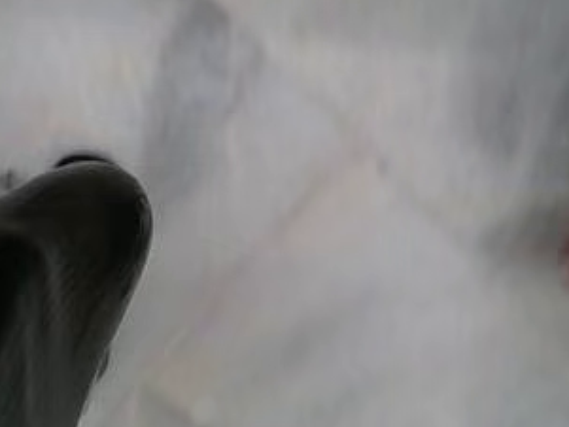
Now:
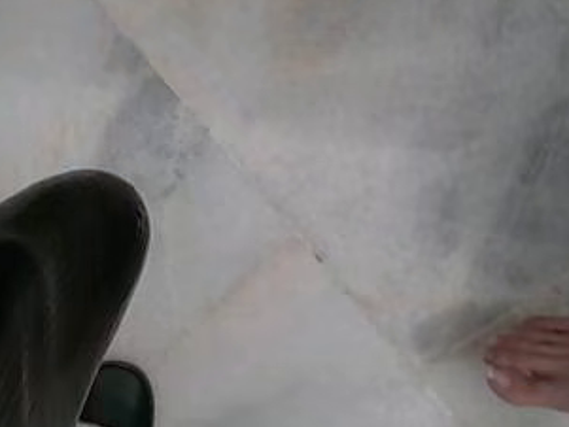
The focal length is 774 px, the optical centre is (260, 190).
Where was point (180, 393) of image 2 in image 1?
[255, 311]
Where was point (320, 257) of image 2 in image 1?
[383, 168]
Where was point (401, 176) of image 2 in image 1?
[459, 80]
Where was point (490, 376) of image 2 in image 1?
[560, 271]
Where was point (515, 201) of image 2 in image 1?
out of view
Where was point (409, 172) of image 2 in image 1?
[466, 75]
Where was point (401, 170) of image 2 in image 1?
[458, 74]
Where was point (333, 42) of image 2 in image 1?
out of view
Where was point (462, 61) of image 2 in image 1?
out of view
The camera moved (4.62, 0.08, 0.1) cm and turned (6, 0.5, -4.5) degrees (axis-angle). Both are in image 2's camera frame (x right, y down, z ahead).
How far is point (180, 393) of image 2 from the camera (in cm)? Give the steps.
Match in image 1: (255, 311)
Lens distortion: small
Without the rotation = (255, 311) rotated by (-6, -0.5, 4.5) degrees = (235, 395)
Shift in x = 235 − 180 = 55 px
Pixels from centre = 235 − 260 = -25 px
Depth = (focal length × move right − pixels from centre × move ahead) ÷ shift = (774 × 4.62 − (-25) × 0.1) ÷ 55 = (3575.88 − (-2.5)) ÷ 55 = 3578.38 ÷ 55 = 65.1 cm
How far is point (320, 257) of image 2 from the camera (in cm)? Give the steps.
Match in image 1: (383, 168)
Lens distortion: small
Without the rotation = (383, 168) rotated by (-6, -0.5, 4.5) degrees = (375, 259)
Shift in x = 375 − 320 = 55 px
Pixels from centre = 375 − 260 = 115 px
Depth = (focal length × move right − pixels from centre × move ahead) ÷ shift = (774 × 4.62 − 115 × 0.1) ÷ 55 = (3575.88 − 11.5) ÷ 55 = 3564.38 ÷ 55 = 64.8 cm
